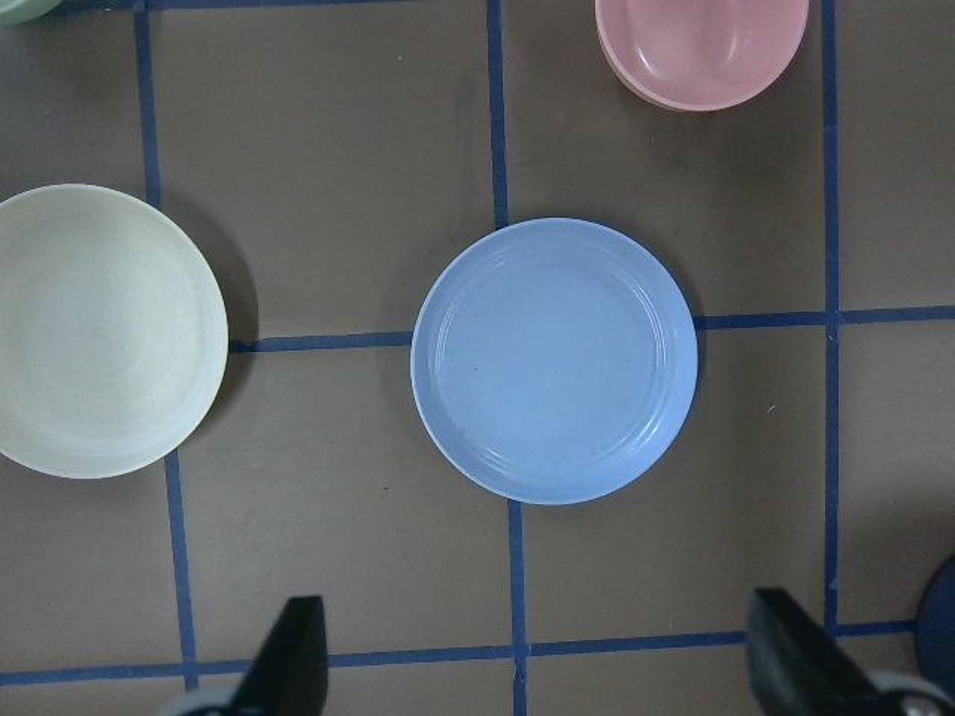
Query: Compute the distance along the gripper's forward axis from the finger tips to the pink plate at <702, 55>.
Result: 35.1 centimetres
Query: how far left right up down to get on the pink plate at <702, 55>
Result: Right by 14.1 centimetres, up by 23.1 centimetres
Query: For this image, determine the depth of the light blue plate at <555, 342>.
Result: 49.9 centimetres
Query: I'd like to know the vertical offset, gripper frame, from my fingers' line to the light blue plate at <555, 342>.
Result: Up by 3.1 centimetres
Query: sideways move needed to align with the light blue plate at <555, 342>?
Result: Right by 4.1 centimetres
